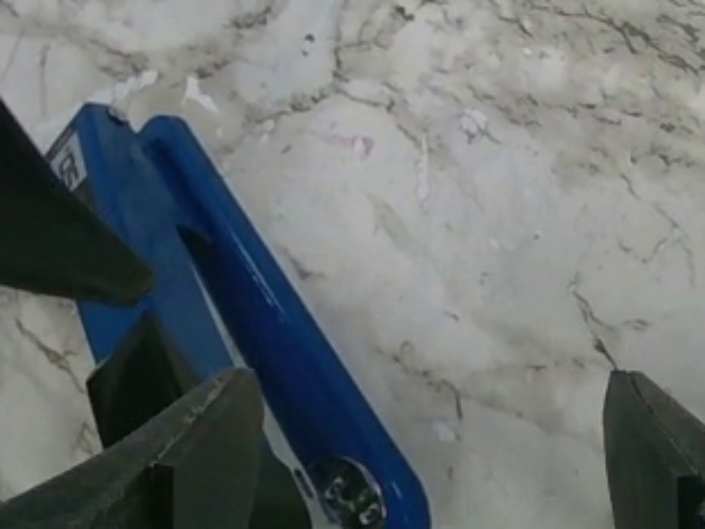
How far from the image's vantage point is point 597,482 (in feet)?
0.673

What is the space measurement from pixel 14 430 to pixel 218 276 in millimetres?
108

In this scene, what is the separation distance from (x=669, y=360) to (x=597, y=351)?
0.016 meters

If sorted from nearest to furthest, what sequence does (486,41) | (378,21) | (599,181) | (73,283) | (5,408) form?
(73,283) < (599,181) < (486,41) < (378,21) < (5,408)

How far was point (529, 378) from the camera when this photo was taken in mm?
218

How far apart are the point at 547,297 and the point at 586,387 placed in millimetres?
22

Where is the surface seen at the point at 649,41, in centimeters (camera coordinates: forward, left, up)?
(21.0, -6.6, 4.9)

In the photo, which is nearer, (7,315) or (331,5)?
(331,5)

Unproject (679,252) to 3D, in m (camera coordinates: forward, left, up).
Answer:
(0.200, -0.069, 0.003)

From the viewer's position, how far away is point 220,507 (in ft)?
0.405

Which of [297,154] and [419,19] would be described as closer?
[419,19]

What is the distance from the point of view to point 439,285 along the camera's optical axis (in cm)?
23.7

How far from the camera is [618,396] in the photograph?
130 mm

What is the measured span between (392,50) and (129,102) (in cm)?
10.1

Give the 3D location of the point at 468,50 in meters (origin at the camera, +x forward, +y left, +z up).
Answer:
(0.240, -0.029, 0.052)

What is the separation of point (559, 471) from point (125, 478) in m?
0.132

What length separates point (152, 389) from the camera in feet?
0.705

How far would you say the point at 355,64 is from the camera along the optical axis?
26.2 centimetres

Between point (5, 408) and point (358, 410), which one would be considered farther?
point (5, 408)

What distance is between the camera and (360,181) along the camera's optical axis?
10.06 inches

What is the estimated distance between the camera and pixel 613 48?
21.5cm

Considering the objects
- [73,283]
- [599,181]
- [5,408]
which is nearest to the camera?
[73,283]

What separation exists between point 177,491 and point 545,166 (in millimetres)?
140
